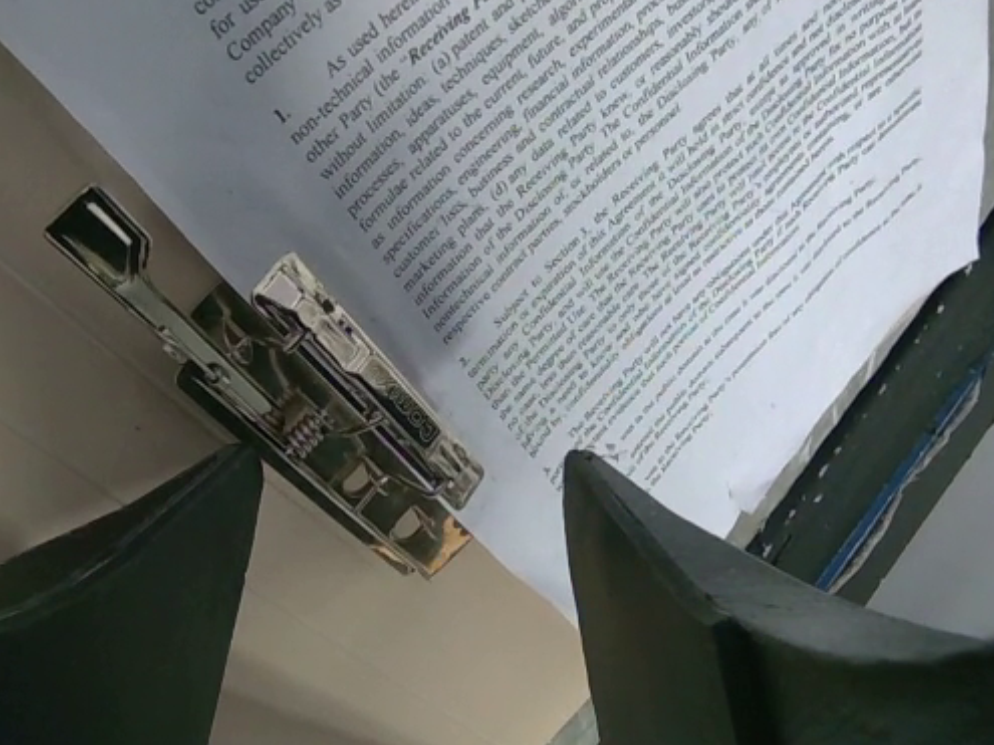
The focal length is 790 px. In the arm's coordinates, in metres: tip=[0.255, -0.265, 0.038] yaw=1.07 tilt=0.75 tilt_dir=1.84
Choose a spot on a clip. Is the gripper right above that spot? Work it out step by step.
Clip: pixel (302, 418)
Where the gripper would land: (354, 423)
Offset right in the picture ~ -0.011 m
Offset up in the picture ~ 0.004 m
Picture right, in the arm's axes = (cos(yaw), sin(yaw)) = (cos(1.07), sin(1.07)) = (0.480, 0.877)
Picture up, in the arm's axes = (-sin(yaw), cos(yaw)) = (-0.877, 0.480)
Move = offset right * picture right + offset up * picture up = -0.011 * (0.480, 0.877) + 0.004 * (-0.877, 0.480) = (-0.009, -0.008) m
Target = tip + move = (0.255, -0.265) + (-0.009, -0.008) = (0.246, -0.273) m
Length of the move = sqrt((-0.009)**2 + (-0.008)**2) = 0.012 m
Lined up (within 0.02 m)? 0.012 < 0.02, so yes
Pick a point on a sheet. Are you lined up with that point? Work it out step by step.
Sheet: pixel (643, 147)
Where the gripper would land: (354, 423)
Offset right in the picture ~ 0.081 m
Offset up in the picture ~ 0.052 m
Picture right, in the arm's axes = (cos(yaw), sin(yaw)) = (cos(1.07), sin(1.07)) = (0.480, 0.877)
Picture up, in the arm's axes = (-sin(yaw), cos(yaw)) = (-0.877, 0.480)
Move = offset right * picture right + offset up * picture up = 0.081 * (0.480, 0.877) + 0.052 * (-0.877, 0.480) = (-0.007, 0.096) m
Target = tip + move = (0.255, -0.265) + (-0.007, 0.096) = (0.248, -0.169) m
Length of the move = sqrt((-0.007)**2 + 0.096**2) = 0.096 m
Lined up (within 0.02 m)? 0.096 >= 0.02, so no
